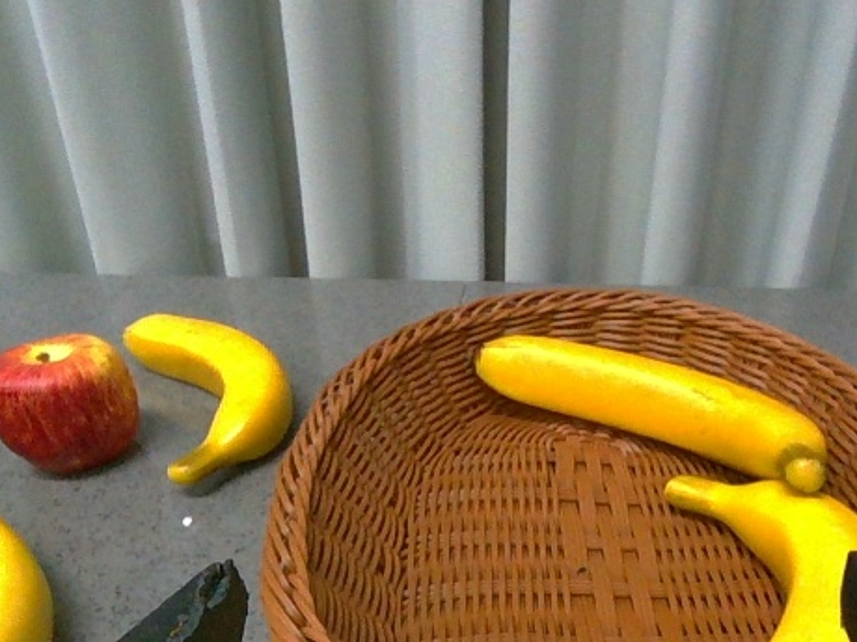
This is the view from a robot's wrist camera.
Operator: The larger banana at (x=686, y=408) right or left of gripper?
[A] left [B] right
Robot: B
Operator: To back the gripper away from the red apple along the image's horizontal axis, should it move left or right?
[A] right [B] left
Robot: A
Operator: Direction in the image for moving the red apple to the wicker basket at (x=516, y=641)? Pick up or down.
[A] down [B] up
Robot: A
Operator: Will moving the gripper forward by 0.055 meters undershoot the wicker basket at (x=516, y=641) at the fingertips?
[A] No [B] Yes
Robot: B
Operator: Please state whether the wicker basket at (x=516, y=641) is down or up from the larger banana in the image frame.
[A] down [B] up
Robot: A
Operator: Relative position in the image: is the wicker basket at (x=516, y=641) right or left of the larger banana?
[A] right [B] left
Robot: B
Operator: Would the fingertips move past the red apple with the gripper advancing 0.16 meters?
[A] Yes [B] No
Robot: B
